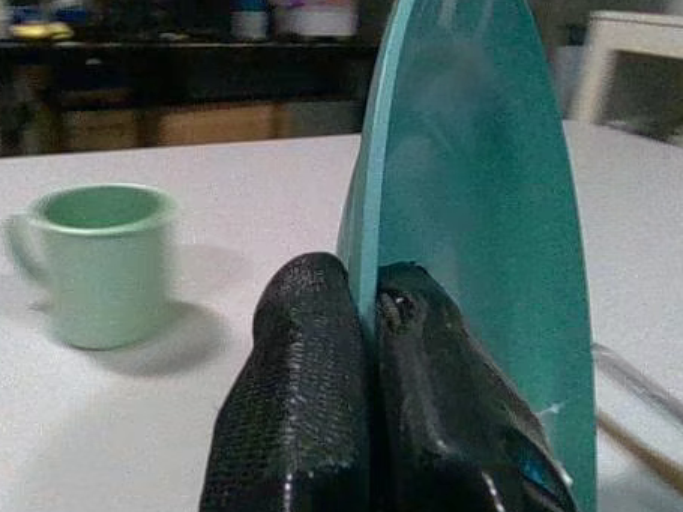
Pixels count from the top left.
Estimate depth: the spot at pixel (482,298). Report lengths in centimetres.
approximately 22.1 cm

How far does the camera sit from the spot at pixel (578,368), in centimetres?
approximately 23.4 cm

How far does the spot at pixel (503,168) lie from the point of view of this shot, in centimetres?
approximately 21.9 cm

